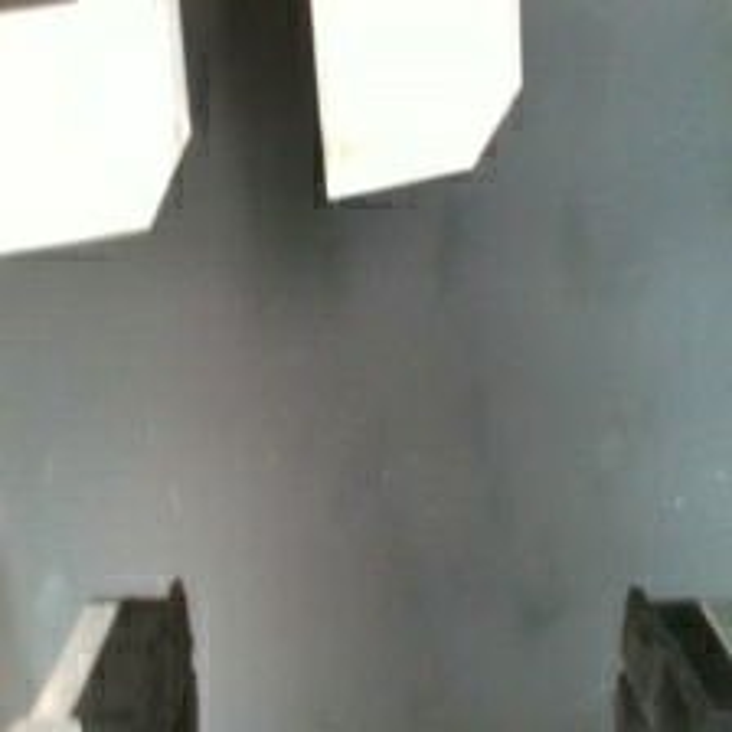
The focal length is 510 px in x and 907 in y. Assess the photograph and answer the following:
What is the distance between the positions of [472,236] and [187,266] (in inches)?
2.73

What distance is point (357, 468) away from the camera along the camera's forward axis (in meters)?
0.134

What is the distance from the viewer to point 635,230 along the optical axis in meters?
0.130

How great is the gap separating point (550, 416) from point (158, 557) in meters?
0.104

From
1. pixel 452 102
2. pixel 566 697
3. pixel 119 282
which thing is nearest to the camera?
pixel 452 102

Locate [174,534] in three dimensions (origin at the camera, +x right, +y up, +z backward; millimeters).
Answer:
(-50, -25, -132)

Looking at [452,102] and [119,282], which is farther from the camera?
[119,282]

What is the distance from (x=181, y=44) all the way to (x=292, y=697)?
9.7 centimetres

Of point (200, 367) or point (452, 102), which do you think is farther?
point (200, 367)

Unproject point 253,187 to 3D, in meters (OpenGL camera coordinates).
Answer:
(-0.028, 0.023, -0.123)

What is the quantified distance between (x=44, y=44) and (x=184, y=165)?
0.039 metres

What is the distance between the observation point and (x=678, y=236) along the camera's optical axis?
0.131 metres

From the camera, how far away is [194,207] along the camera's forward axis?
122 millimetres

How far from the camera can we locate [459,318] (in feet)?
0.428

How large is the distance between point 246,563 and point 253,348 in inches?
1.28

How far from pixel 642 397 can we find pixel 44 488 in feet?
0.502

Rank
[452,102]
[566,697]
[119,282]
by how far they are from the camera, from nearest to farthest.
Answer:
1. [452,102]
2. [119,282]
3. [566,697]

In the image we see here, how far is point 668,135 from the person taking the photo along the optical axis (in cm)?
12.8

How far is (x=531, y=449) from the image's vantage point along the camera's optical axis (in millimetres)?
136

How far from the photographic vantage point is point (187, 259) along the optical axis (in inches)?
4.88

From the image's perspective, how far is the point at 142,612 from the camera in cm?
7.6

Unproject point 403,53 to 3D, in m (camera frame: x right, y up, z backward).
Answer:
(0.005, 0.029, -0.087)
